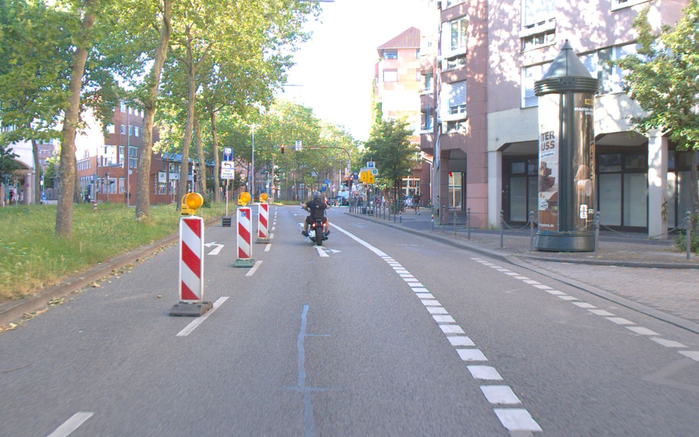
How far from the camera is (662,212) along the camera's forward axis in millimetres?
23346

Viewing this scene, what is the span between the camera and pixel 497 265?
55.8 feet

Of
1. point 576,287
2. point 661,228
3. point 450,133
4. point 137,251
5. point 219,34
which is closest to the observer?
point 576,287

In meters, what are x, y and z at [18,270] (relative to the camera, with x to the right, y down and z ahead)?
(-4.26, 0.63, 9.56)

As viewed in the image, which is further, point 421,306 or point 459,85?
point 459,85

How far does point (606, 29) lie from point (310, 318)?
1983cm

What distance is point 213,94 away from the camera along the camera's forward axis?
50276 millimetres

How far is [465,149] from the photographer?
32244mm

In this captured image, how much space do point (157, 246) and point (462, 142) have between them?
1703cm

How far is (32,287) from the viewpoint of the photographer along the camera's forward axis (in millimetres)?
9944

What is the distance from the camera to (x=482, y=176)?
102 feet

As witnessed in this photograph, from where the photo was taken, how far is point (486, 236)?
2643 cm

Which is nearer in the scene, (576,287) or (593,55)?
(576,287)

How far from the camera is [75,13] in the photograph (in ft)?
55.0

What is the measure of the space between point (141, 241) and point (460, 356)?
13.7 meters

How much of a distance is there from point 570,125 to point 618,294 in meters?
7.73

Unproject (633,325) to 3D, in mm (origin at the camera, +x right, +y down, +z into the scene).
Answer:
(3570, 1276, 9263)

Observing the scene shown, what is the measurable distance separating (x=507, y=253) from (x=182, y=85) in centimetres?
2982

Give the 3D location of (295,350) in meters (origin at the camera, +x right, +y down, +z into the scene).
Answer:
(-0.55, 1.28, 7.52)

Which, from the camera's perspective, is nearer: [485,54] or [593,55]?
[593,55]

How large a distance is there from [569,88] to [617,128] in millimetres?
6758

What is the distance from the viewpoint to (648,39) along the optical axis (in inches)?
764

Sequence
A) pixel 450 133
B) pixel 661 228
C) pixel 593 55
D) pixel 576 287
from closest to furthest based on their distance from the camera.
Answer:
pixel 576 287, pixel 661 228, pixel 593 55, pixel 450 133
